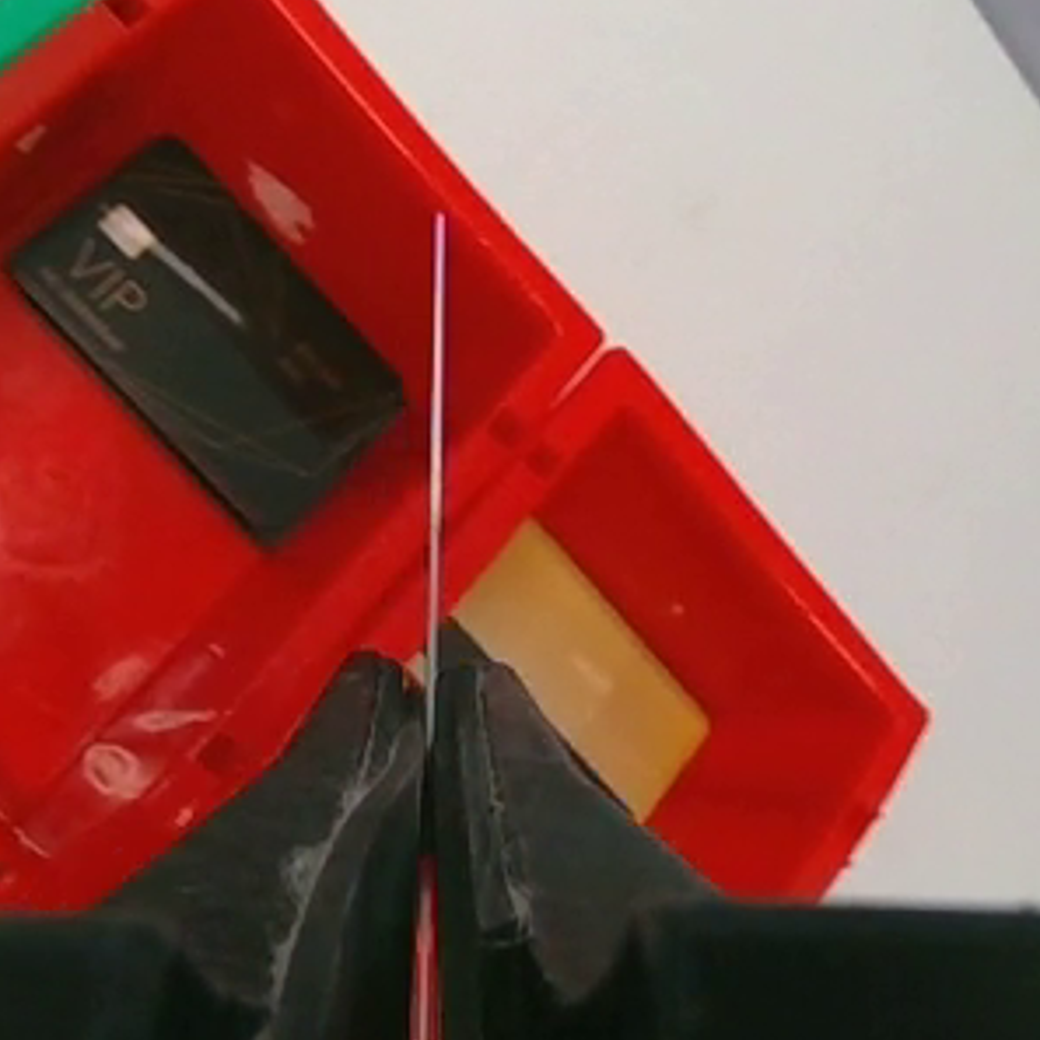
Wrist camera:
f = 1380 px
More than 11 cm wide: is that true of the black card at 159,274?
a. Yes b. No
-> b.
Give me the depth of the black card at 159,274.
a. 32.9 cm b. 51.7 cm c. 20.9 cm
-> a.
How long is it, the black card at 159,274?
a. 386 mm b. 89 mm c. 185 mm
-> b.
